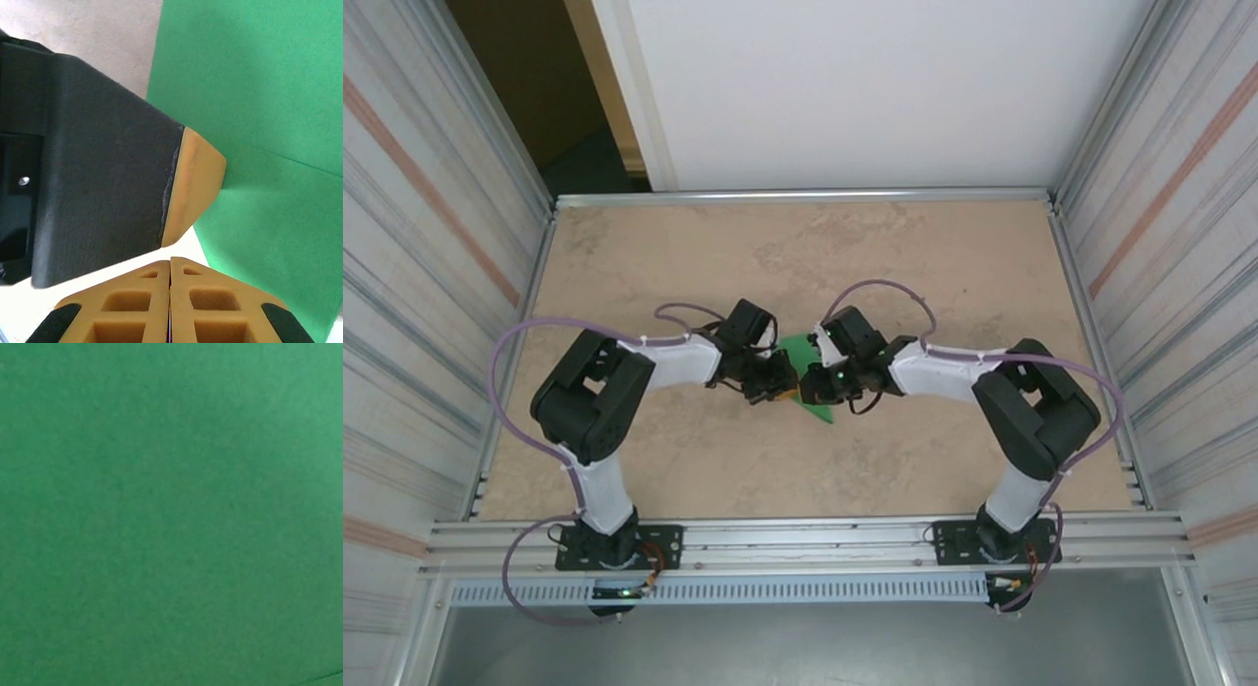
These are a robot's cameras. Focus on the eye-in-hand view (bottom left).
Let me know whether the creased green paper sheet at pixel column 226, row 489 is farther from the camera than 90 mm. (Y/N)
N
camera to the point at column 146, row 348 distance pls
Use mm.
57 mm
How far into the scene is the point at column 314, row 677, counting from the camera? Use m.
0.086 m
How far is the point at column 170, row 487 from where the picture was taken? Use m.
0.063 m
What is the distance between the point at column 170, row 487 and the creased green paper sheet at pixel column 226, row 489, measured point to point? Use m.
0.007 m
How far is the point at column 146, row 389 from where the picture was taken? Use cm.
5.8 cm
